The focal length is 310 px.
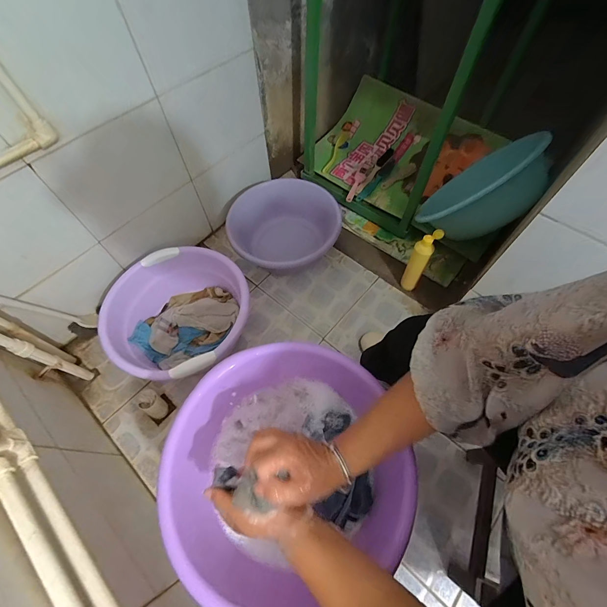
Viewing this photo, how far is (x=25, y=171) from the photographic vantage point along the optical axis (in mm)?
648

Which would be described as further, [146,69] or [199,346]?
[199,346]

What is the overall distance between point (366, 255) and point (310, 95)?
55.3 centimetres

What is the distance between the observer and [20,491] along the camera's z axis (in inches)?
15.77

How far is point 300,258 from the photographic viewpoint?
1.130 meters

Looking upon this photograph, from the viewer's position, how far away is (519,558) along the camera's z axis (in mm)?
271

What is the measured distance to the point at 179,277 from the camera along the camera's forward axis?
3.183ft

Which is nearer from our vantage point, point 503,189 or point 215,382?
point 215,382

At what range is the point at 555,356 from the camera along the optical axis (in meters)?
0.260

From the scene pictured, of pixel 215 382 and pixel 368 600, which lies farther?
pixel 215 382

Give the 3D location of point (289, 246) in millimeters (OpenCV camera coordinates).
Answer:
(-51, -210, 1135)

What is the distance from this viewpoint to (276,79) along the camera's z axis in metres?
1.003

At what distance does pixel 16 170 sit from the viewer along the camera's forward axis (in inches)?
25.00

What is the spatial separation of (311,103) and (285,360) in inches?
35.92

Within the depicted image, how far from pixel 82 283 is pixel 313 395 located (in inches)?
30.14

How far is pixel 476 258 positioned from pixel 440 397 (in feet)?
2.572

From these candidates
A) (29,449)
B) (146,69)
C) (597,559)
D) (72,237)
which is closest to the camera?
(597,559)

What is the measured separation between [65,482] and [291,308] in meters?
0.659

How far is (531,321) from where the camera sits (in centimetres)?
29.4

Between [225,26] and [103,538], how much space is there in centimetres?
120.0

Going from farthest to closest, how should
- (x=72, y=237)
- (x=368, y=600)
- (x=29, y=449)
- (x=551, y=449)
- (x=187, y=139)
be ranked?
(x=187, y=139) → (x=72, y=237) → (x=29, y=449) → (x=368, y=600) → (x=551, y=449)

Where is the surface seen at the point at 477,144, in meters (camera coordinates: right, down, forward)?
(0.616, -0.562, 1.090)

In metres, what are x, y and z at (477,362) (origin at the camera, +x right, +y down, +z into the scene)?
(0.193, 0.065, 0.341)
